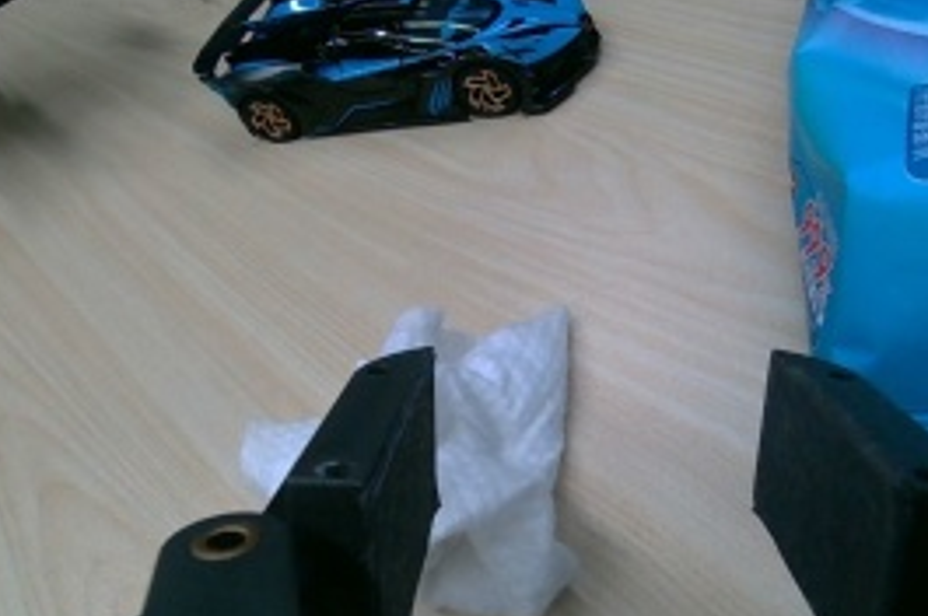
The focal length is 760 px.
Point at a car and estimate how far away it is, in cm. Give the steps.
Position in the image: (471, 43)
Edges: (198, 70), (594, 26)
Apparent size = √((594 - 198)² + (70 - 26)²) = 398 px
Actual size ≈ 15.0 cm
Distance = focal length × actual size / apparent size = 760 × 15.0 / 398 = 28.6 cm
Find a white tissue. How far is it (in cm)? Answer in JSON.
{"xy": [495, 572], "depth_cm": 15.7}
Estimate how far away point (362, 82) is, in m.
0.27
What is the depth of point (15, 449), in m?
0.23
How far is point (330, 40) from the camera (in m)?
0.28
